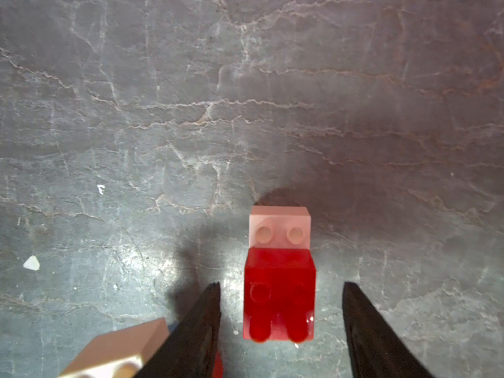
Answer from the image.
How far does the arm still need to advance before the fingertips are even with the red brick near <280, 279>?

around 0.007 m

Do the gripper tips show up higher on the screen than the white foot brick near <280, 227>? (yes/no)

no

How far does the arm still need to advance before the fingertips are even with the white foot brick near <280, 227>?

around 0.030 m

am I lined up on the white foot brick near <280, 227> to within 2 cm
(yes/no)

yes

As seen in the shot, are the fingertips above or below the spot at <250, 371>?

above

